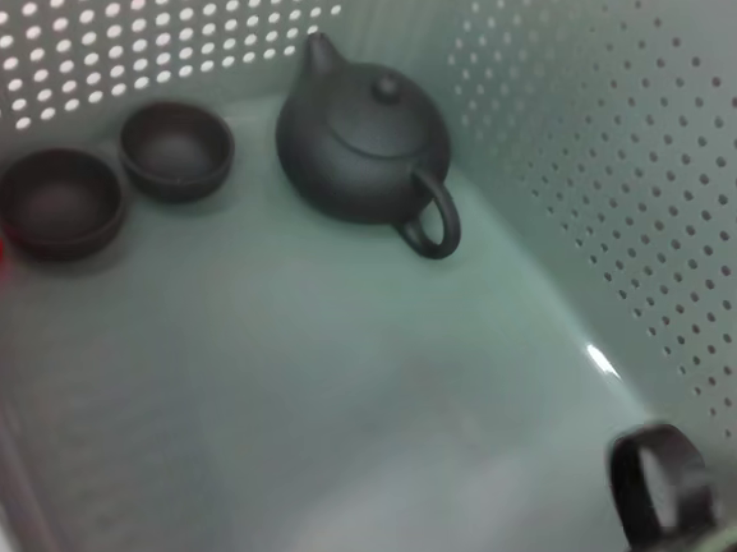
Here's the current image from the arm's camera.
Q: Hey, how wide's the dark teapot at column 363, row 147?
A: Approx. 7.9 centimeters.
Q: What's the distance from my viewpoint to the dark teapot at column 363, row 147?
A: Approx. 33.0 centimeters.
